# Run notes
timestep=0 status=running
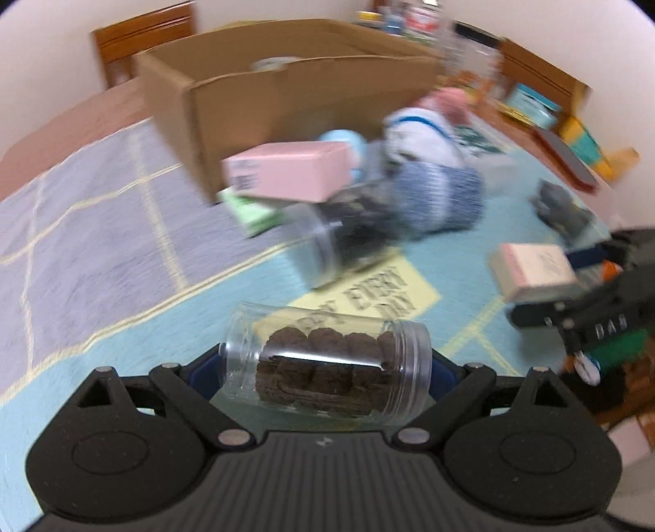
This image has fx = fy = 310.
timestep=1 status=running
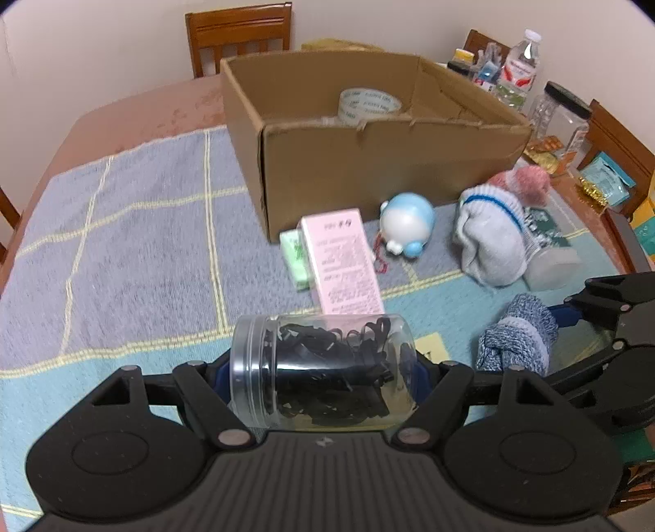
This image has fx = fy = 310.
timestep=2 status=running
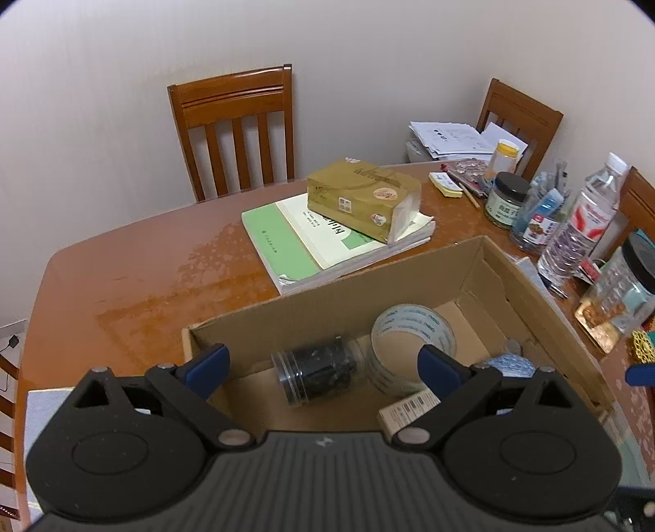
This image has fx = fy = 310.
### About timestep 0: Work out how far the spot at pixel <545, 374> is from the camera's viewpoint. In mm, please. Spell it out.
Seventy-six millimetres.

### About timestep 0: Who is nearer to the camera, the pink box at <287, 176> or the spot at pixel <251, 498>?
The spot at pixel <251, 498>.

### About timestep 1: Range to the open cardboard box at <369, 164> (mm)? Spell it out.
Two hundred eleven millimetres.

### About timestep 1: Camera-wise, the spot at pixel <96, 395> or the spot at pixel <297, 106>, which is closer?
The spot at pixel <96, 395>.

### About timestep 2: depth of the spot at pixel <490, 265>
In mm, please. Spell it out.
Two hundred seventy-eight millimetres.

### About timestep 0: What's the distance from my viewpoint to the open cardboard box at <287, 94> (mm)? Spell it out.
One hundred ninety-four millimetres.

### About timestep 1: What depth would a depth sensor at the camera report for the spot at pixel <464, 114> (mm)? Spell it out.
Three hundred thirty-two millimetres.

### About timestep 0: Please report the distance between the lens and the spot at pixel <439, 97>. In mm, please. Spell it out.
Two hundred fifty-nine millimetres.

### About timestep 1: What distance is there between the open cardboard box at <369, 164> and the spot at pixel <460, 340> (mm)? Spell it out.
One hundred forty-nine millimetres.

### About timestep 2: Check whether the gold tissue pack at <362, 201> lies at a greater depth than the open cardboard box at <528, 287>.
Yes.

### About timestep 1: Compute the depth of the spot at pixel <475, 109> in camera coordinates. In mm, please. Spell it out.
Three hundred eleven millimetres.

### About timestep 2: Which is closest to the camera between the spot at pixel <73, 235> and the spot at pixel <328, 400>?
The spot at pixel <328, 400>.

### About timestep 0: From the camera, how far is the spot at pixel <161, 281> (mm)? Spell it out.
One hundred ninety-four millimetres.

